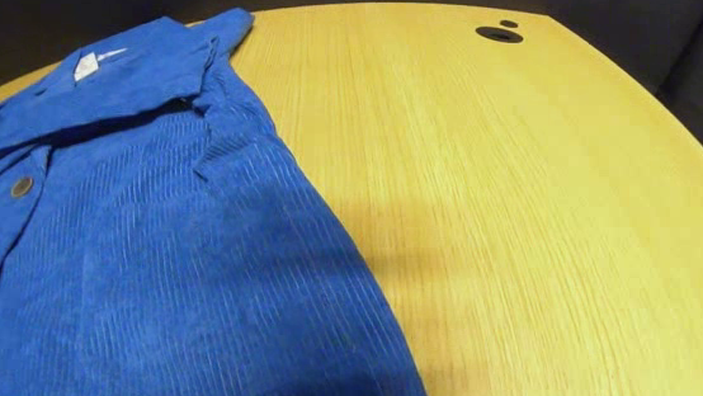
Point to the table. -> (x=590, y=265)
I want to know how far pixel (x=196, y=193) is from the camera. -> Estimated at 21.8 cm.
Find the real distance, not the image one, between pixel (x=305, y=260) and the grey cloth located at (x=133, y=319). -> I'd need a view that shows the grey cloth, and this one doesn't.
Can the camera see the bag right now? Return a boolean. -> False
